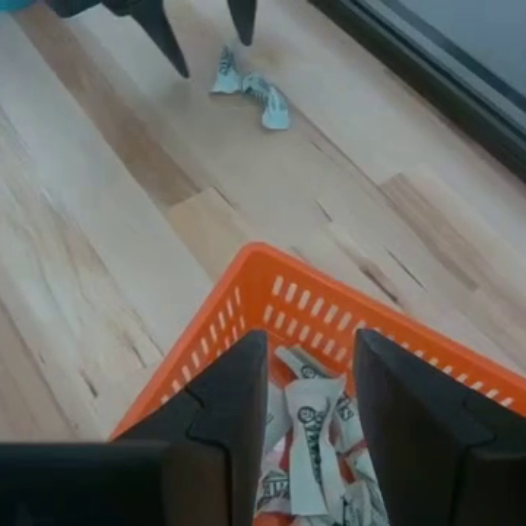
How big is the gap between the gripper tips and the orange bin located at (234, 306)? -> 11.2 centimetres
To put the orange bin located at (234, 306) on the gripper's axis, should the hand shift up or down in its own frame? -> down
